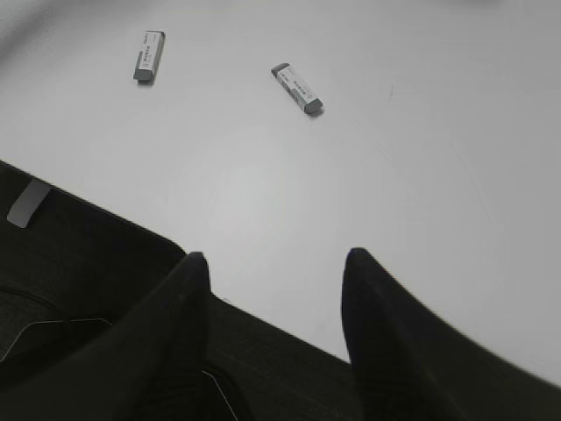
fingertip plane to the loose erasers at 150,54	13 inches
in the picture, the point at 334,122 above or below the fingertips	Above
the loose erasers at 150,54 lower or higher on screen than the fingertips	Higher
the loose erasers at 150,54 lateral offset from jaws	Left by 4 inches
